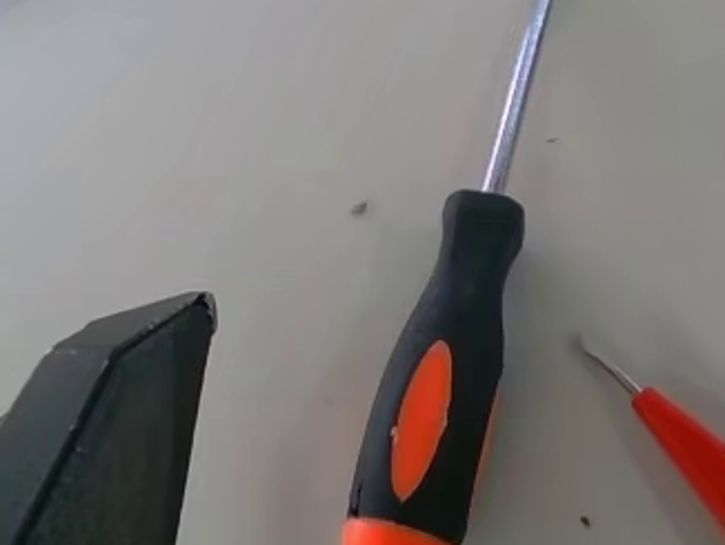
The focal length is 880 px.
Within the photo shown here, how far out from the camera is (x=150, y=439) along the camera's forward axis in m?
0.083

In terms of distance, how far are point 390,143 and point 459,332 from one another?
5.3 cm

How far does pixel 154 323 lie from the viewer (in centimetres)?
8.9

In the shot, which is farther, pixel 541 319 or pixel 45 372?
pixel 541 319

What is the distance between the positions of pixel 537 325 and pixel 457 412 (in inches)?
1.02

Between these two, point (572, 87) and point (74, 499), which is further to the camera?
point (572, 87)

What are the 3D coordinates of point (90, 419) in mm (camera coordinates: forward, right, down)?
(72, -21, 12)

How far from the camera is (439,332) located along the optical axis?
0.159 metres

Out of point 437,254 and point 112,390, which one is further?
point 437,254

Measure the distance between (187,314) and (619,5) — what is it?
0.144m

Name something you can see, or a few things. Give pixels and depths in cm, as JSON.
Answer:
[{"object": "screwdriver", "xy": [434, 410], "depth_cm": 15.2}]

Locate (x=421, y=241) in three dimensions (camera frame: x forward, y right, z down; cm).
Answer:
(18.0, 1.2, -0.6)

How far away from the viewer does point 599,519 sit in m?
0.148

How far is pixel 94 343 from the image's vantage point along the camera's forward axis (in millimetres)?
82

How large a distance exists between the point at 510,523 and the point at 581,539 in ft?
0.041

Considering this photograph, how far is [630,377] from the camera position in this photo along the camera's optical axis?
0.158 meters

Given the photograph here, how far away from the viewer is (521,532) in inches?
5.89

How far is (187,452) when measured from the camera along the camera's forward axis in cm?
9.6
